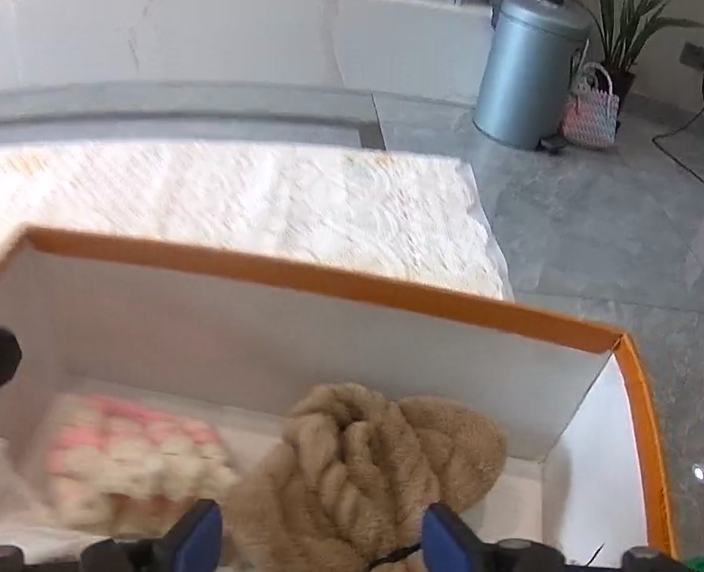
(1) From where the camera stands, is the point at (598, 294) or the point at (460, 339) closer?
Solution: The point at (460, 339).
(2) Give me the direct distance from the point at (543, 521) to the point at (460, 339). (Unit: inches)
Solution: About 4 in.
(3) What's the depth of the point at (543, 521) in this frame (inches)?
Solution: About 11 in.
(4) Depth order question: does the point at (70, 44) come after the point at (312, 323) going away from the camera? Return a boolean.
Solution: True
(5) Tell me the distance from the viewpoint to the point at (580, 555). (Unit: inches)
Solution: About 9 in.
